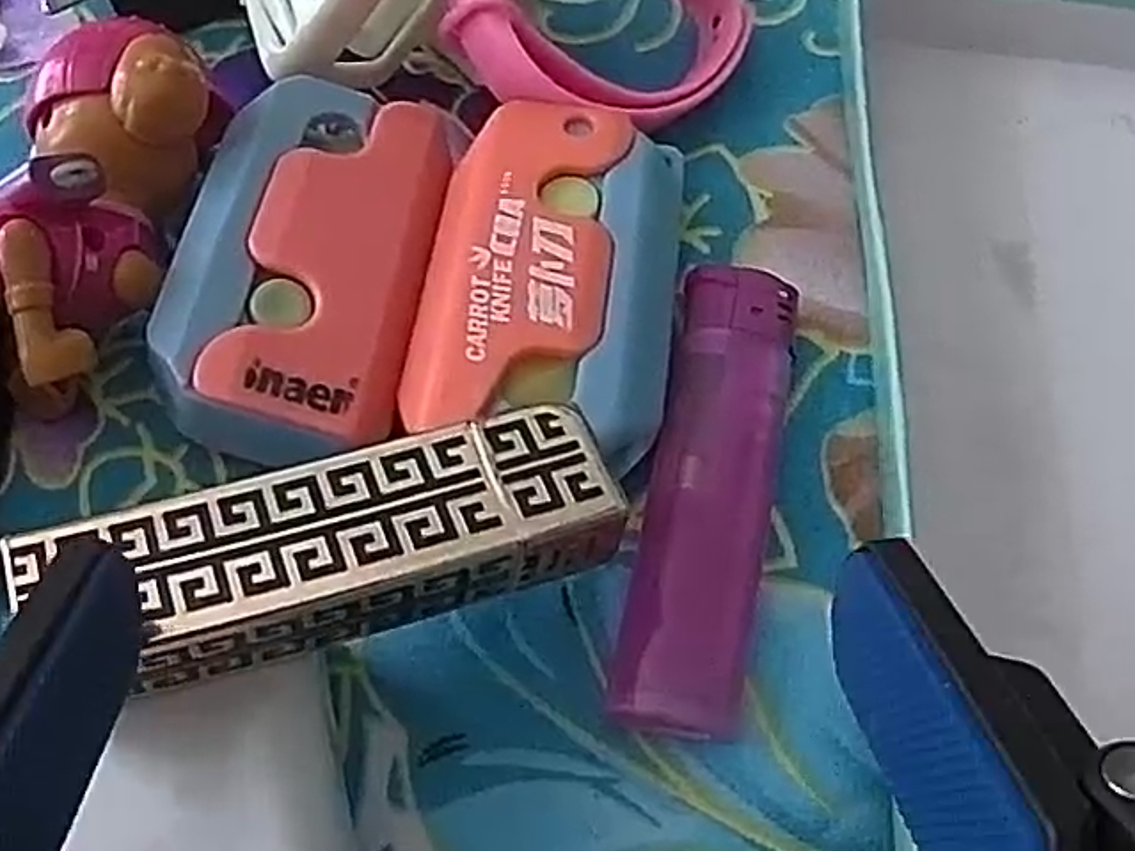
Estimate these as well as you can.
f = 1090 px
Query: From this photo, how wide is the purple lighter? Measure in centimetres. Say it as you would aloud.
Result: two centimetres
Query: Estimate the distance from the camera to the gold patterned box. Measure in centimetres. Say it as you would aloud.
Result: fourteen centimetres
Query: I'd like the distance from the camera to the purple lighter. Measure in centimetres. Say it as you would aloud.
Result: sixteen centimetres
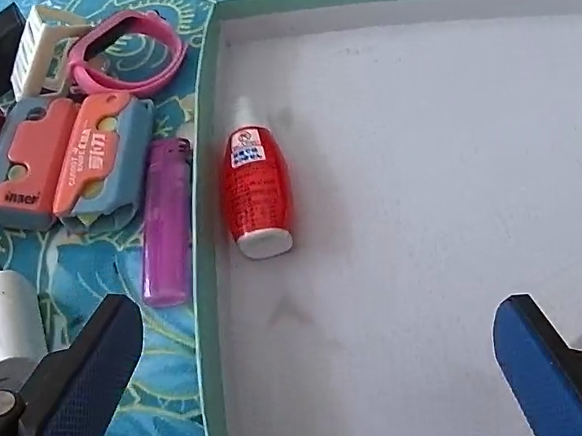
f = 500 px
Query: From this photo, how wide is the red bottle? Measure in centimetres. Say it as you would aloud.
Result: three centimetres
Query: Estimate the distance from the camera to the purple lighter. Measure in centimetres. Say it as you would aloud.
Result: nineteen centimetres
Query: I'd like the distance from the camera to the red bottle. Measure in centimetres. Say it as you would aloud.
Result: nineteen centimetres
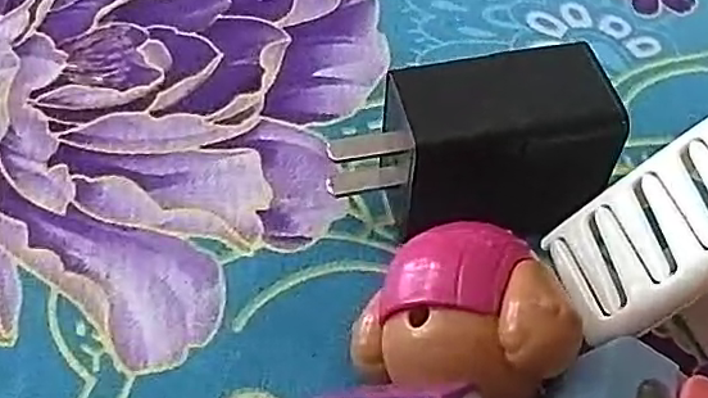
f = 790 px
Query: Estimate the distance from the camera to the pink cap. Measure in centimetres. Say it as you would aloud.
Result: fifteen centimetres
Query: I'd like the distance from the camera to the charger at (509, 139). Measure in centimetres. Say it as you would aloud.
Result: seventeen centimetres
